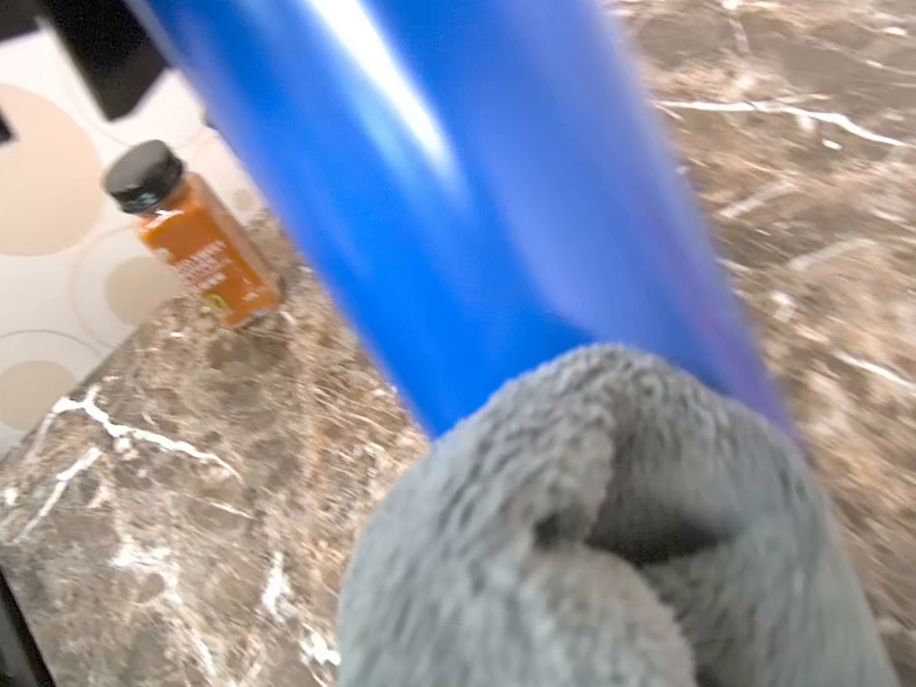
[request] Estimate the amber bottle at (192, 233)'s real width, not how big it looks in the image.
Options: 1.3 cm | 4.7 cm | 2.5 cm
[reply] 4.7 cm
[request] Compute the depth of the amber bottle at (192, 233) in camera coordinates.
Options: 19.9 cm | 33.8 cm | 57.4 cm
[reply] 33.8 cm
